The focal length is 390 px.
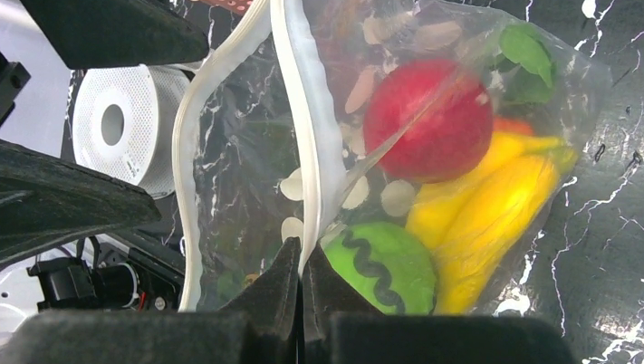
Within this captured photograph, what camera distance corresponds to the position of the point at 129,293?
0.55m

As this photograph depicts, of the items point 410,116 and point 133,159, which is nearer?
point 410,116

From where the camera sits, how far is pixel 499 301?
0.33 m

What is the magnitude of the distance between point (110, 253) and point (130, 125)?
241 millimetres

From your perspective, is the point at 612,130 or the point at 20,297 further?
the point at 20,297

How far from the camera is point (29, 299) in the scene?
1.427 ft

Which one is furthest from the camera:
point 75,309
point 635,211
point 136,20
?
point 75,309

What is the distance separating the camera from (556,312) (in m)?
0.31

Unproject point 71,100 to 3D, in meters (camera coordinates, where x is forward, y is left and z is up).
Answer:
(0.688, 0.452, 0.148)

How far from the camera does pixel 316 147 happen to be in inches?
4.60

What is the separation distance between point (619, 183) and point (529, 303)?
0.11 meters

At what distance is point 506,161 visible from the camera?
0.852ft

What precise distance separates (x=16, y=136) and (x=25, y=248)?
71.6 cm

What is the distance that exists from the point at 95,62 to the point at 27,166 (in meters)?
0.10

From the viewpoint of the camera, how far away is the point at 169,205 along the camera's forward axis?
1.787ft

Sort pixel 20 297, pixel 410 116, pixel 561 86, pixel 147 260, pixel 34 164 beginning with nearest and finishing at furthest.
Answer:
pixel 34 164 → pixel 410 116 → pixel 561 86 → pixel 20 297 → pixel 147 260

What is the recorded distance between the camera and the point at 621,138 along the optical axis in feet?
0.96

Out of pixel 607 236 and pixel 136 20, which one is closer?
pixel 136 20

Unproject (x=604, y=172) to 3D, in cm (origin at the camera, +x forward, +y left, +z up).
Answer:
(29.7, -20.9, 0.7)

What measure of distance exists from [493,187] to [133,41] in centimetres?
22.1

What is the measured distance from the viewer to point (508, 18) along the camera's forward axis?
1.083 feet

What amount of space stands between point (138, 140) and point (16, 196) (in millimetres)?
397

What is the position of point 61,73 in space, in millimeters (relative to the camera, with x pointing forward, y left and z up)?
(703, 480, 199)
